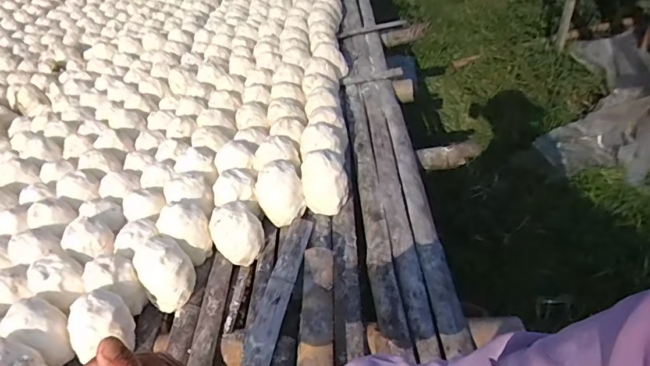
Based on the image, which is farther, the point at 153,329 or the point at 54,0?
the point at 54,0

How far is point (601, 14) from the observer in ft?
7.202

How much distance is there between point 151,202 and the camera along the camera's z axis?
0.800 meters

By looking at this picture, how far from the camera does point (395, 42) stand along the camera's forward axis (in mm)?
1344

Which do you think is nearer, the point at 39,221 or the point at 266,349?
the point at 266,349

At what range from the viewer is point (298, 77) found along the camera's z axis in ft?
3.409

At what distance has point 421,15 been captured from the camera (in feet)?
8.522

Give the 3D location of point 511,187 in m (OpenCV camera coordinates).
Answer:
(0.627, 0.016, 1.512)

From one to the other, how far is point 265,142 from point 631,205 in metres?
1.228

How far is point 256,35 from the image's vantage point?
1244mm

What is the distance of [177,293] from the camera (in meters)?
0.699

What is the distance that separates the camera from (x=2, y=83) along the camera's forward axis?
1222 millimetres

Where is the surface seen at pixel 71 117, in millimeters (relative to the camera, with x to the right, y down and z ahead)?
(-596, -155, 1056)

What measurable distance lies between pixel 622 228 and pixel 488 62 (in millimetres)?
1038

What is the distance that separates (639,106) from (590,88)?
0.619 feet

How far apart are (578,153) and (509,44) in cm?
75.7

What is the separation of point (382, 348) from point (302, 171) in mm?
326

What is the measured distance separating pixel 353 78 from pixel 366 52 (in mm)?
148

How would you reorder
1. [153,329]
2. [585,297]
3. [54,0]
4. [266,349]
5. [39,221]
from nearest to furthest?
[266,349] < [153,329] < [39,221] < [585,297] < [54,0]

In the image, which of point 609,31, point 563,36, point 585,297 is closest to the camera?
point 585,297

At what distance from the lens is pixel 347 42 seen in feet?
4.217

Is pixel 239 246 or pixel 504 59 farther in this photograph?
pixel 504 59

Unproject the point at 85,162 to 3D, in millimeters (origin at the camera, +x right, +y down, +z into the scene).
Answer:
(-472, -41, 888)
